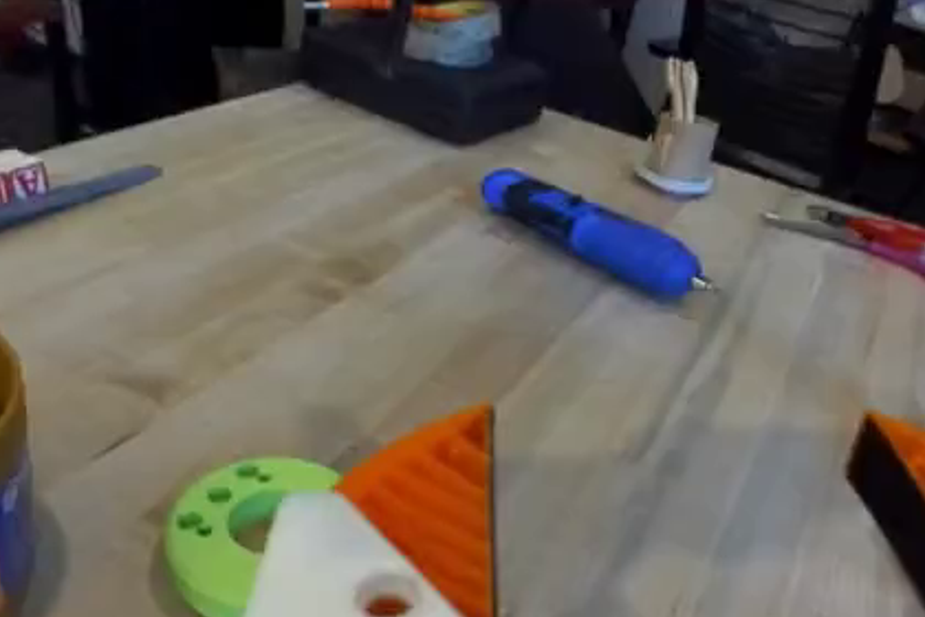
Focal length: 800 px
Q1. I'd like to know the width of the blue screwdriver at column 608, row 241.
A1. 0.043 m.

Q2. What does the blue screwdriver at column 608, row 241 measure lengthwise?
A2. 0.214 m.

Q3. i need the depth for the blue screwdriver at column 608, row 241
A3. 0.620 m.

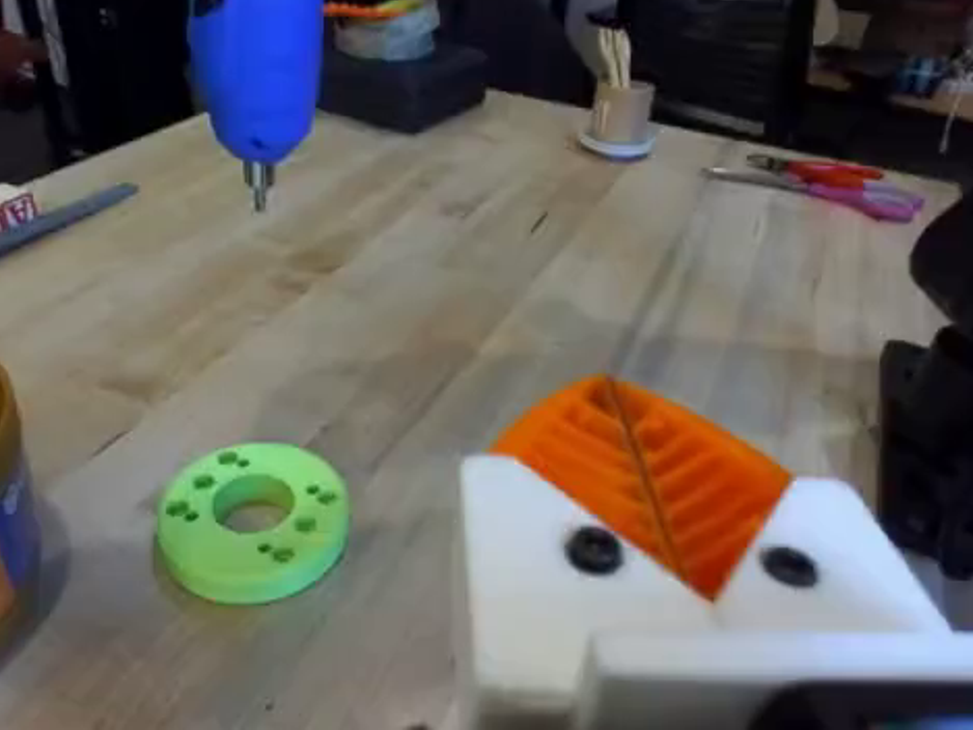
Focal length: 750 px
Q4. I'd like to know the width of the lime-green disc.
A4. 0.086 m.

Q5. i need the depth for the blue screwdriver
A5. 0.249 m.

